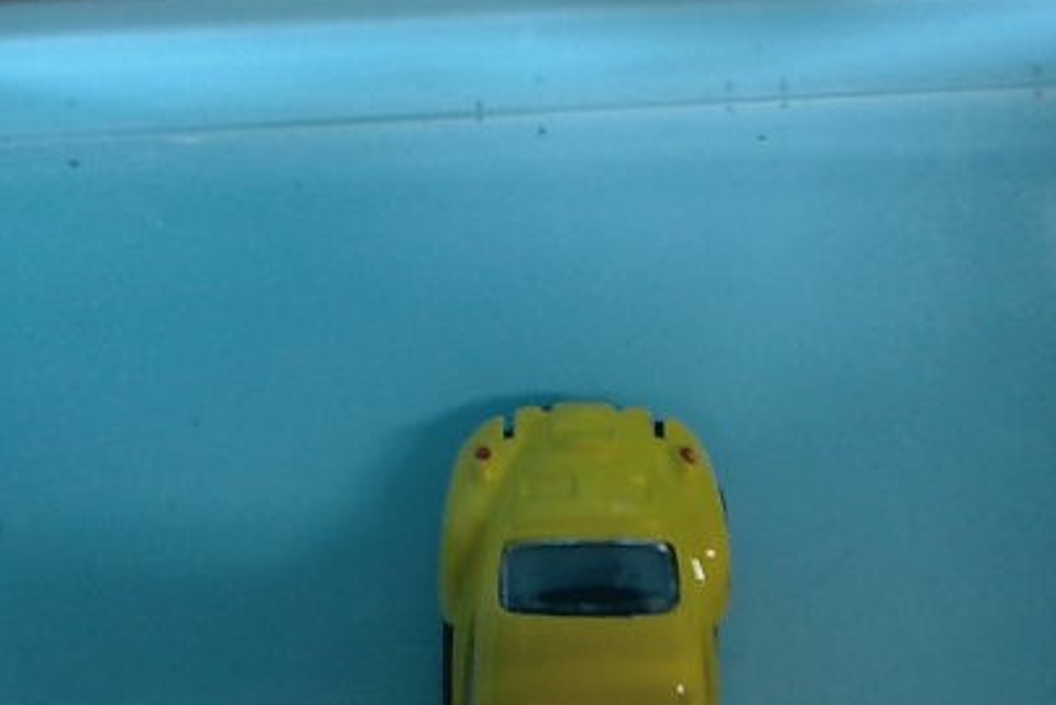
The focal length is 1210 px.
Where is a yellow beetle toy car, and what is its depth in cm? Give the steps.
Location: (583, 543)
Edge pixels: (441, 613), (724, 613)
Apparent size = 724 - 441 = 283 px
Real size ≈ 4.3 cm
Depth = focal length * real size / apparent size = 1210 * 4.3 / 283 = 18.4 cm
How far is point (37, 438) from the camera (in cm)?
21.0
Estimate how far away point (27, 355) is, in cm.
20.9
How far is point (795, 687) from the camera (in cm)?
21.3
